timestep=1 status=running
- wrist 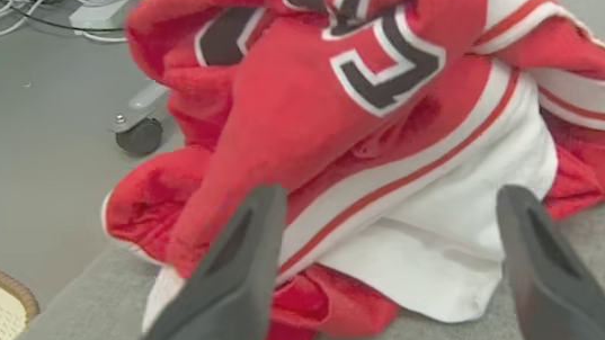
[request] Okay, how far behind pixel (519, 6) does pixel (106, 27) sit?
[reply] 126.5 centimeters
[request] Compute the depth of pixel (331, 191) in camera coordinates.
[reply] 16.5 centimeters
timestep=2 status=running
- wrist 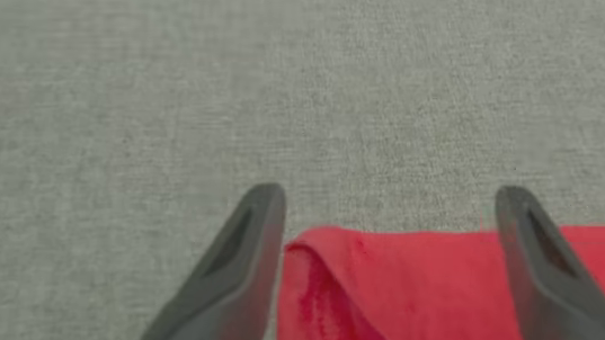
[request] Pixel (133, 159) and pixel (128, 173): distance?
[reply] 0.6 centimeters
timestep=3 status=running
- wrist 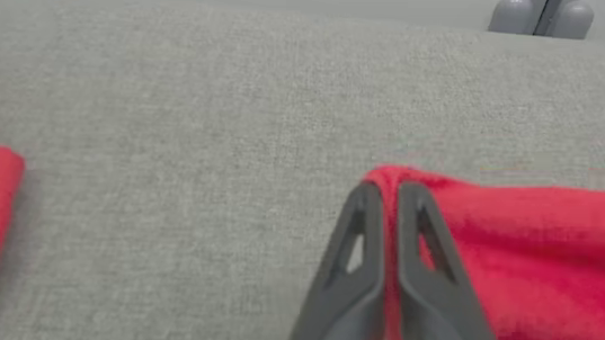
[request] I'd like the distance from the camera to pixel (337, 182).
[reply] 19.7 centimeters
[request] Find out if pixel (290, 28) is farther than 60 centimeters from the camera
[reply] no
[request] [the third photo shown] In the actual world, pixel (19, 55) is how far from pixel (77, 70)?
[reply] 2.8 centimeters
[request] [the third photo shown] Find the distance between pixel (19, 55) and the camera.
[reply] 25.3 centimeters
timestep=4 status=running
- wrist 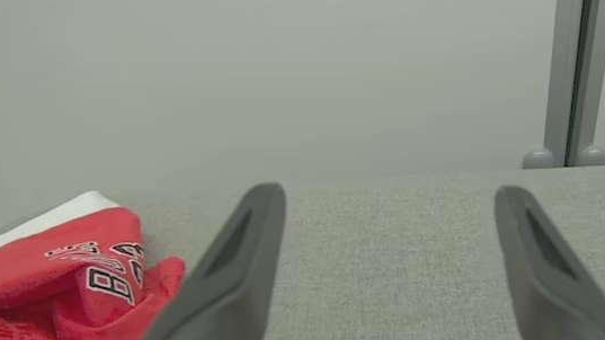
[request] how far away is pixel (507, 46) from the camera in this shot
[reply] 60.3 centimeters
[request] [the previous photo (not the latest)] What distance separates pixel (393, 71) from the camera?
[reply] 24.9 centimeters
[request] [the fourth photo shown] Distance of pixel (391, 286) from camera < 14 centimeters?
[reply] no
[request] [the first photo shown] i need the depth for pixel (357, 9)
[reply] 11.8 centimeters
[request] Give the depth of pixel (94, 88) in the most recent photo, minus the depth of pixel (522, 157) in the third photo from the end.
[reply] 55.2 centimeters
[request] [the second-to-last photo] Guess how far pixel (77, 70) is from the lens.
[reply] 24.5 centimeters
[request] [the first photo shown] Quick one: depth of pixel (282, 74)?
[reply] 13.7 centimeters
